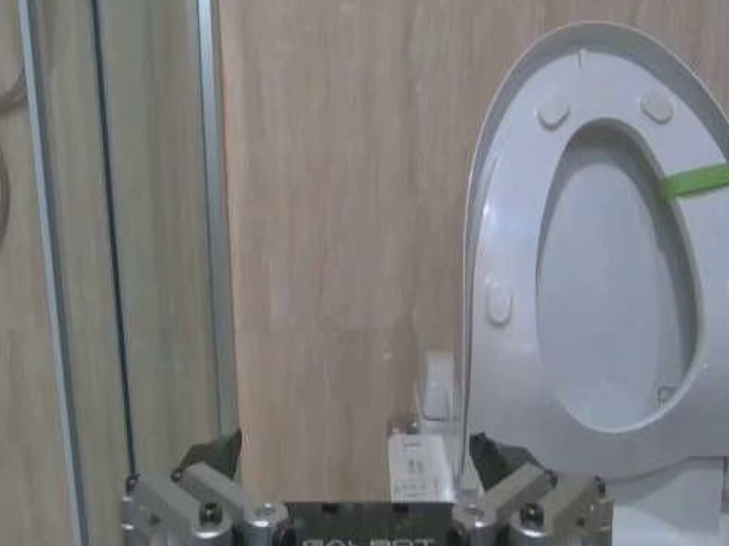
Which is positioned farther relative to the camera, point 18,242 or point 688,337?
point 18,242

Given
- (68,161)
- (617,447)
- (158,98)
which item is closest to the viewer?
(617,447)

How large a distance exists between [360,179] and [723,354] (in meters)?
0.609

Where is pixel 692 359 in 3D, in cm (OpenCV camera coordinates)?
(43.1, 8.6, 64.8)

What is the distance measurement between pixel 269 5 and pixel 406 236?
428 mm

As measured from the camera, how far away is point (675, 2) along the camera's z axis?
917mm

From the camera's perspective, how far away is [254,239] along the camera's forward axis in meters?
0.962

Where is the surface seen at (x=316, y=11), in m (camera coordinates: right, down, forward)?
(-0.096, -0.376, 0.919)

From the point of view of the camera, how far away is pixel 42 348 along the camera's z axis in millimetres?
989

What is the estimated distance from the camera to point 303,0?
917mm

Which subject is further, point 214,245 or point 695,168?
point 214,245

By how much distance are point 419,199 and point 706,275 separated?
1.570ft

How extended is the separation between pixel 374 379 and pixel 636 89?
1.913 feet

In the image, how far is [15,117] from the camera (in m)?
0.970

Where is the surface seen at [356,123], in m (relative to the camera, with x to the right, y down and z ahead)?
(-0.021, -0.220, 0.941)

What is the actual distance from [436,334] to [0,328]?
94.6 centimetres

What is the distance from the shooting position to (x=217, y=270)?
922 mm

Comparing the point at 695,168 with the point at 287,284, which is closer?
the point at 695,168

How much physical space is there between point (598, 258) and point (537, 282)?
0.091 metres

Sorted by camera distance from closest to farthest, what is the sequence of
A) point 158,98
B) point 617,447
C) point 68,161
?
point 617,447
point 158,98
point 68,161

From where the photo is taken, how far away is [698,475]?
0.645 m

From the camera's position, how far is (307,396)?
0.975 metres

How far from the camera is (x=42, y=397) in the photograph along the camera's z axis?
100.5 cm
